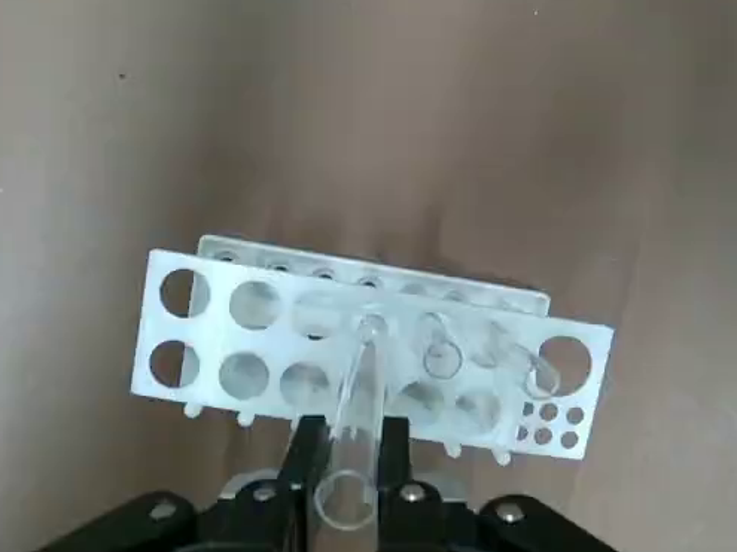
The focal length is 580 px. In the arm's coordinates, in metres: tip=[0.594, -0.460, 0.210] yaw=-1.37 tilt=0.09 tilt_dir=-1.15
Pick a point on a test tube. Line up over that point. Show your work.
Test tube: at (346, 494)
Where the gripper would land: (356, 447)
Offset right in the picture ≈ -0.004 m
Offset up in the picture ≈ 0.002 m
Picture right, in the arm's axes = (cos(yaw), sin(yaw)) = (cos(-1.37), sin(-1.37)) = (0.199, -0.980)
Picture up, in the arm's axes = (-sin(yaw), cos(yaw)) = (0.980, 0.199)
Move = offset right × picture right + offset up × picture up = -0.004 × (0.199, -0.980) + 0.002 × (0.980, 0.199) = (0.001, 0.004) m
Goal = tip + move = (0.594, -0.460) + (0.001, 0.004) = (0.595, -0.456) m
Length of the move = √(0.001² + 0.004²) = 0.004 m
Already lined up (within 0.02 m)? 0.004 < 0.02, so yes
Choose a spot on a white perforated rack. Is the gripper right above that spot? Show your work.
White perforated rack: at (267, 335)
Where the gripper would land: (356, 447)
Offset right in the picture ≈ -0.039 m
Offset up in the picture ≈ 0.005 m
Picture right, in the arm's axes = (cos(yaw), sin(yaw)) = (cos(-1.37), sin(-1.37)) = (0.199, -0.980)
Picture up, in the arm's axes = (-sin(yaw), cos(yaw)) = (0.980, 0.199)
Move = offset right × picture right + offset up × picture up = -0.039 × (0.199, -0.980) + 0.005 × (0.980, 0.199) = (-0.003, 0.039) m
Goal = tip + move = (0.594, -0.460) + (-0.003, 0.039) = (0.591, -0.421) m
Length of the move = √((-0.003)² + 0.039²) = 0.039 m
Lined up (within 0.02 m)? 0.039 ≥ 0.02, so no
